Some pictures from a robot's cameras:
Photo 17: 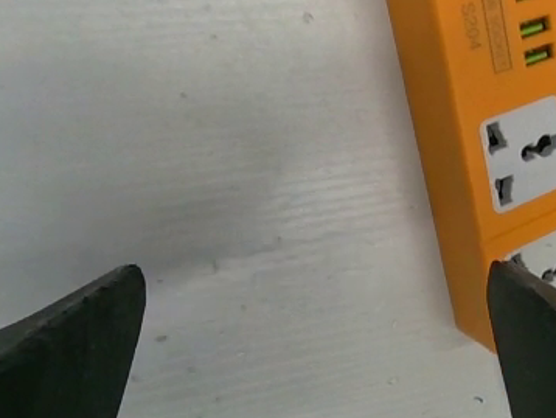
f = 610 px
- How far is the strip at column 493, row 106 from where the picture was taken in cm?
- 19 centimetres
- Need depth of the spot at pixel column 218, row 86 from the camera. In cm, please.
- 19 centimetres
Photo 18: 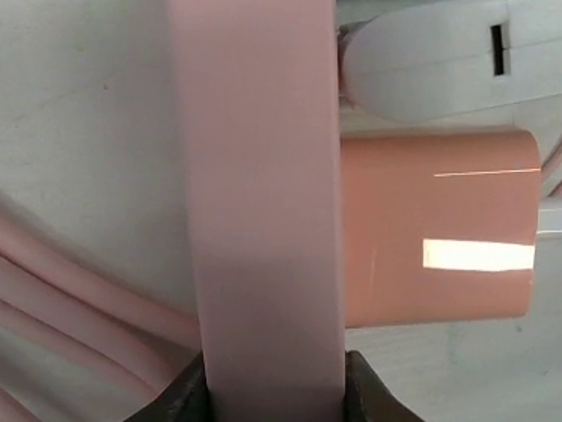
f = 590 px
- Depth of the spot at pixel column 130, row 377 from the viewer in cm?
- 16 centimetres
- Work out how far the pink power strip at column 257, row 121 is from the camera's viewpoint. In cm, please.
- 10 centimetres
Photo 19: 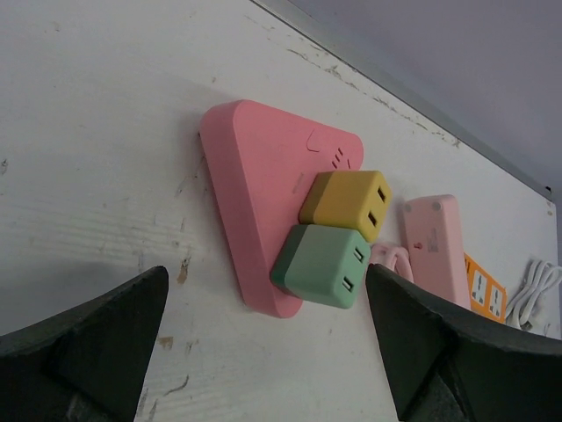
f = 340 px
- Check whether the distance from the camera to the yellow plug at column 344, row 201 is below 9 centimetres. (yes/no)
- no
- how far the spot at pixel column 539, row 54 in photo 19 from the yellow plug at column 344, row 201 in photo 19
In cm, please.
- 29 centimetres
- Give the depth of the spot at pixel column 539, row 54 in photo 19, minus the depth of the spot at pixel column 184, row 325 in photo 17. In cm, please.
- 12 centimetres
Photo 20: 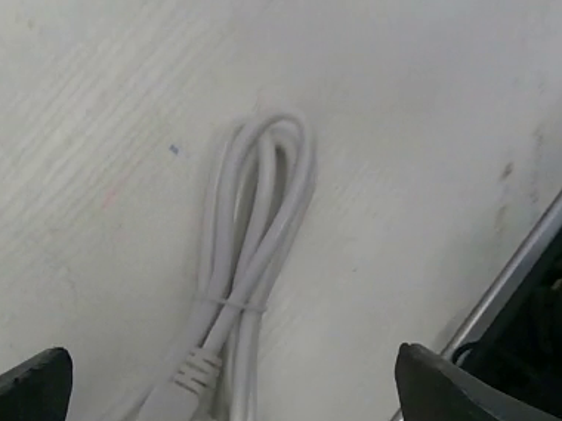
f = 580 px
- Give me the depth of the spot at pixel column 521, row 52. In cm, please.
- 30 centimetres
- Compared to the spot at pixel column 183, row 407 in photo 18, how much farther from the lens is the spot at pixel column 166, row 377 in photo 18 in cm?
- 6 centimetres
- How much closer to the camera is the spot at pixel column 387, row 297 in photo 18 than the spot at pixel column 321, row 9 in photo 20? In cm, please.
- 15 centimetres
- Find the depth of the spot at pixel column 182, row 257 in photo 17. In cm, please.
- 20 centimetres
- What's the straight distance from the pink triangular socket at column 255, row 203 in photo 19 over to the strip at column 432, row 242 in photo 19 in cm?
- 20 centimetres
